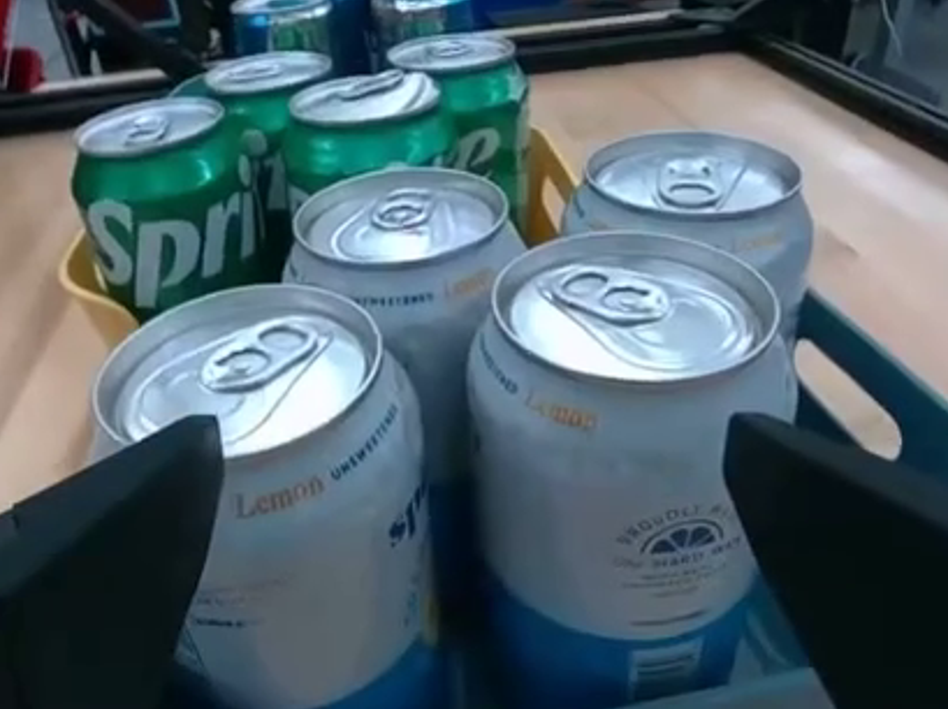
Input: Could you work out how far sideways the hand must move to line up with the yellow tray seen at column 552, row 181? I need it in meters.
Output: 0.056 m right.
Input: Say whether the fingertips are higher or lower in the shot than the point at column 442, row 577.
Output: Higher.
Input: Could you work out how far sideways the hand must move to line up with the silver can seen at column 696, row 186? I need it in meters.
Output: 0.065 m right.
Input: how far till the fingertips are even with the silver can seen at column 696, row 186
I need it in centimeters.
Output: Roughly 9.5 cm.
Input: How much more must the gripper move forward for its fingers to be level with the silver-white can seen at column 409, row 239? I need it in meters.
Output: Roughly 0.080 m.
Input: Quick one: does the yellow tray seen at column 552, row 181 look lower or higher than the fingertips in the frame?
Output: Higher.
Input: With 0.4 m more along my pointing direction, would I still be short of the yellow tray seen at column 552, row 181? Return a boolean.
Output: False
